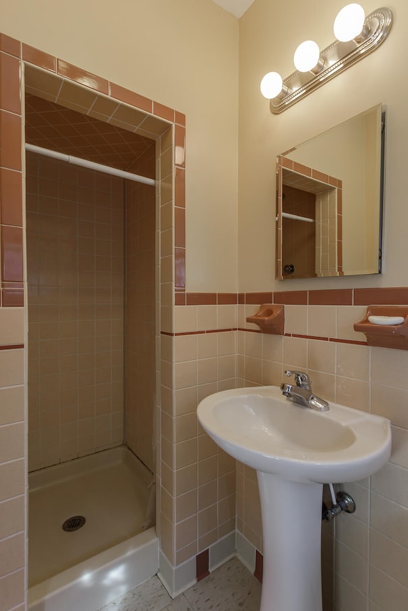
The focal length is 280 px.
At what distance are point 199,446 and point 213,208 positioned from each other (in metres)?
1.14

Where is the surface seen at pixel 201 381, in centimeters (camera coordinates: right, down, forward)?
(-1, 36, 132)

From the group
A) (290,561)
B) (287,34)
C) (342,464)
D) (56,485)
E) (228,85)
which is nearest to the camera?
(342,464)

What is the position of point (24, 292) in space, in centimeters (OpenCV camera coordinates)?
(-60, -4, 95)

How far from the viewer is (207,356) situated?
1.34 m

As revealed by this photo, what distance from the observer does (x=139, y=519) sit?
66.3 inches

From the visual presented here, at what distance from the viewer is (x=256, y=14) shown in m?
1.32

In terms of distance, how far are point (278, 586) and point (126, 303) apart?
6.22ft

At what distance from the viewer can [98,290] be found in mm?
2226

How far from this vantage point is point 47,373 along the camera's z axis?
204 centimetres

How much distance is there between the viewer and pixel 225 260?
1.40m

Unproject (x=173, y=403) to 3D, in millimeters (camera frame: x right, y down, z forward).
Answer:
(-136, 431, 1238)

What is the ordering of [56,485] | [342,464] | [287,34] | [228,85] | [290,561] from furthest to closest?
1. [56,485]
2. [228,85]
3. [287,34]
4. [290,561]
5. [342,464]

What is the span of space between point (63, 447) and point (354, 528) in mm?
1937

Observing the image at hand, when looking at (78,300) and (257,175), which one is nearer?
(257,175)

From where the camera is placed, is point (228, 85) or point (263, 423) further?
point (228, 85)

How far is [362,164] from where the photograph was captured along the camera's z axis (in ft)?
3.02

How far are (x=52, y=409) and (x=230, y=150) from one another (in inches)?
82.3

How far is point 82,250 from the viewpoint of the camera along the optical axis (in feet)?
7.05

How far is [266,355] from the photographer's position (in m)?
1.30

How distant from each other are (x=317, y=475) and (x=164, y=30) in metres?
1.71

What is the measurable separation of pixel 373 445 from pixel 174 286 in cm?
87

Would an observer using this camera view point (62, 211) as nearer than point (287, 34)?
No
